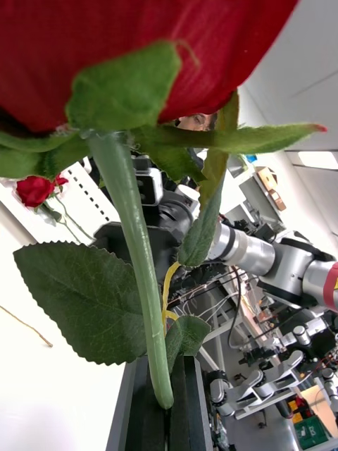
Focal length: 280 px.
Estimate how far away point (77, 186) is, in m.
0.861
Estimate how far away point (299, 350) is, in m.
2.224
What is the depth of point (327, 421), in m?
3.449
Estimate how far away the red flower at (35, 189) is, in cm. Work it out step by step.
Physical size: about 7.9 cm
Opposite edges: (20, 197), (51, 182)
Size in pixels = sqrt((51 - 20)^2 + (197 - 182)^2) = 34 px
Distance = focal length * physical size / size in pixels = 280 * 7.9 / 34 = 65.1 cm
